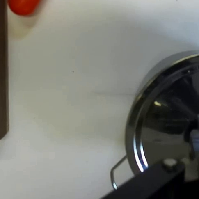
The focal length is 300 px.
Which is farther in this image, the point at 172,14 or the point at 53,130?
the point at 53,130

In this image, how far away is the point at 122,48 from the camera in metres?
0.227

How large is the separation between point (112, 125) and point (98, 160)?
32mm

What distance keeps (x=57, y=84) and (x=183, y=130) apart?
0.107m

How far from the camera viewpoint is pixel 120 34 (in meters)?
0.225

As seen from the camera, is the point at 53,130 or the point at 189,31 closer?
the point at 189,31

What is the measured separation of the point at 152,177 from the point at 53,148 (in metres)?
0.156

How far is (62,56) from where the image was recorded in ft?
0.771

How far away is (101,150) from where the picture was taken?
249 mm

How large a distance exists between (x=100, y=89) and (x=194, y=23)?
87 millimetres

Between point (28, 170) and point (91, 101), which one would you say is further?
point (28, 170)

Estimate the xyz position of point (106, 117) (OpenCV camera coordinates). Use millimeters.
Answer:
(6, 14, 242)

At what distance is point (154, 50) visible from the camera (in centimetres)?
22.3

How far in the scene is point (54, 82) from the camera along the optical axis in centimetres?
24.1

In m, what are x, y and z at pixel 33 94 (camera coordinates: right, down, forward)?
(-0.049, -0.004, 0.246)

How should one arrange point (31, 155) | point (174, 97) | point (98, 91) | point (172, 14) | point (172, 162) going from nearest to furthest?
1. point (172, 162)
2. point (174, 97)
3. point (172, 14)
4. point (98, 91)
5. point (31, 155)

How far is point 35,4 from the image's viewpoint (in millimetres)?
221

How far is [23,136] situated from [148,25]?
0.131 metres

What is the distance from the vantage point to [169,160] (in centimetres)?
11.7

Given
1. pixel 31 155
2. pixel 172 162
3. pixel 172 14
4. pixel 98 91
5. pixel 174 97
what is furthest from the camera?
pixel 31 155

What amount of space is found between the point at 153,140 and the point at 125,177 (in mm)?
81

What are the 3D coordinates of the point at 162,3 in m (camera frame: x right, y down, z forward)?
(0.045, -0.069, 0.215)

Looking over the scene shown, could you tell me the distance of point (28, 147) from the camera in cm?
25.7
